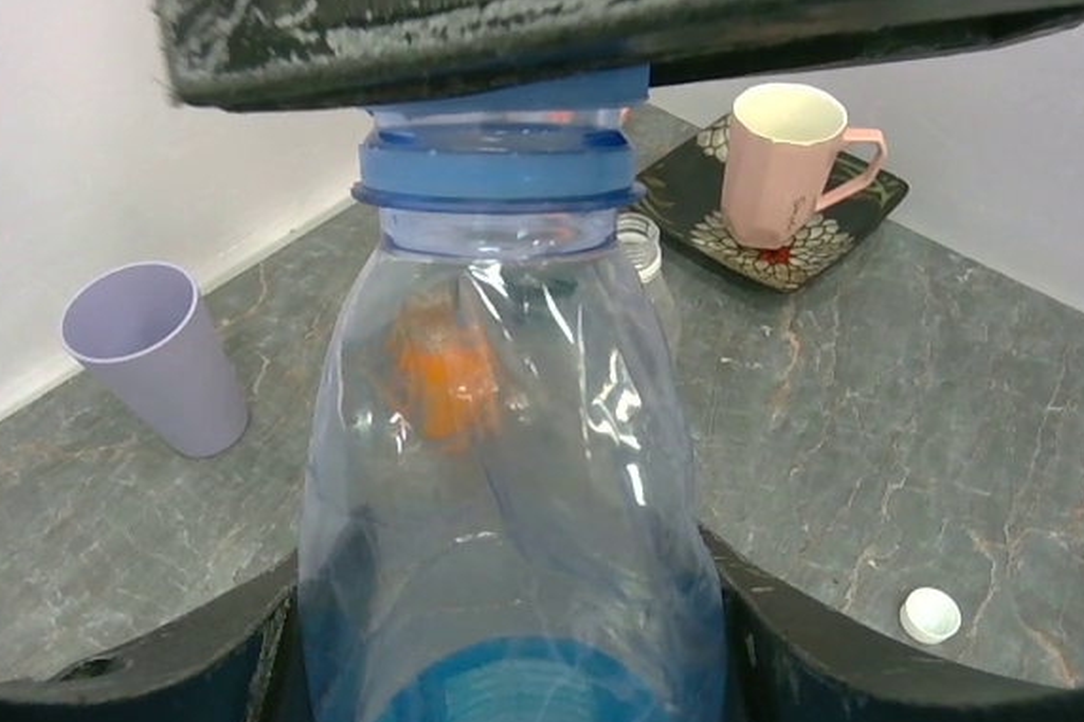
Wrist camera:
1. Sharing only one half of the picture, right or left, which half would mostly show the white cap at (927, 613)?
right
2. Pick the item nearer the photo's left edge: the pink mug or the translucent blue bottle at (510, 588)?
the translucent blue bottle
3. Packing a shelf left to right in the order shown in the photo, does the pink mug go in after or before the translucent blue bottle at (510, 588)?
after
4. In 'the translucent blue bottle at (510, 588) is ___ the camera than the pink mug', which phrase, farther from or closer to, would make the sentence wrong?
farther from
